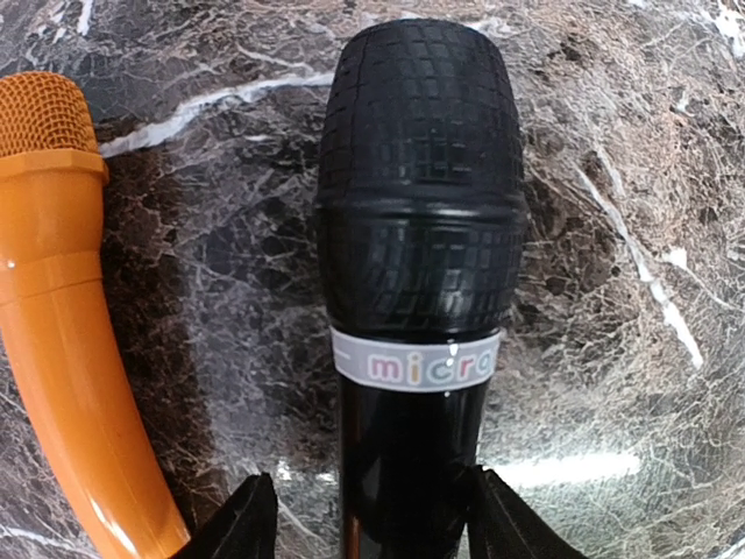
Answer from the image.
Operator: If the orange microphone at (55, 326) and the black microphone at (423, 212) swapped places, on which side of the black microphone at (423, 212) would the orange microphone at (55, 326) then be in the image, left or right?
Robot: Right.
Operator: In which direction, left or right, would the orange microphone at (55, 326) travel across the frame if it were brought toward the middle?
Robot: Right.
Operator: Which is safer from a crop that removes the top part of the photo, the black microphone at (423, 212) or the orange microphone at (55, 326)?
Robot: The orange microphone.
